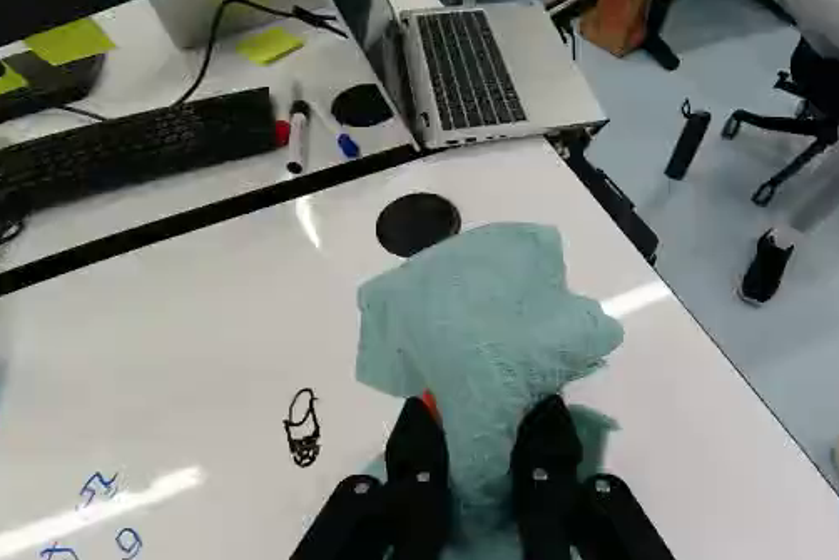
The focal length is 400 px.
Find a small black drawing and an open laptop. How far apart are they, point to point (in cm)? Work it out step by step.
Small black drawing: pixel (305, 427), depth ~ 32.1 cm
Open laptop: pixel (473, 66), depth ~ 53.4 cm
Gap in the image plane ~ 44.6 cm
Depth gap = 53.4 - 32.1 = 21.3 cm
Distance = sqrt(gap in the image plane**2 + depth gap**2) = sqrt(44.6**2 + 21.3**2) = 49.4 cm
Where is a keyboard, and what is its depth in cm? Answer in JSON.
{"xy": [112, 161], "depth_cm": 42.8}
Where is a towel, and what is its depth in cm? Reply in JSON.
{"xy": [473, 320], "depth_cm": 13.7}
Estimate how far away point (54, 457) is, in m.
0.310
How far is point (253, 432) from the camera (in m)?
0.319
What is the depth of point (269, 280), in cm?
39.3
